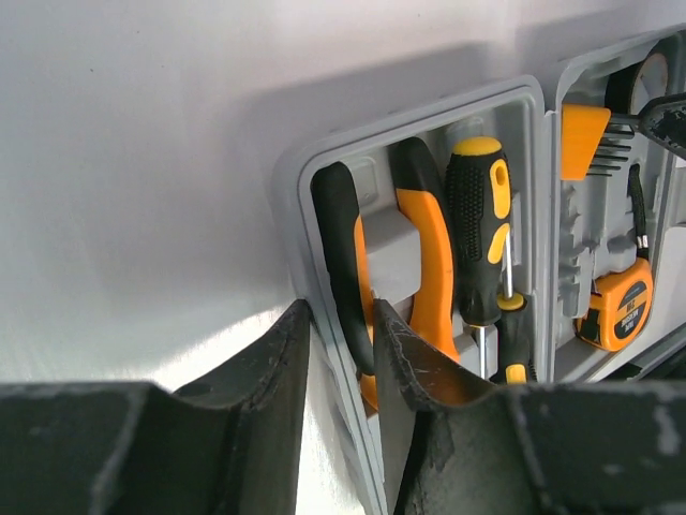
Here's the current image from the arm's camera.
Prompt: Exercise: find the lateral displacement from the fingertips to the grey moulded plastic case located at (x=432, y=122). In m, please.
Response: 0.032 m to the right

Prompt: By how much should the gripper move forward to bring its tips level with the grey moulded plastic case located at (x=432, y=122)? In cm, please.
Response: 4.5 cm

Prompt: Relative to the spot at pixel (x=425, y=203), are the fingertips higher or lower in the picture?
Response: lower

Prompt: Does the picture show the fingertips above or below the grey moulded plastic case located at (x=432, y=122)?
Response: below

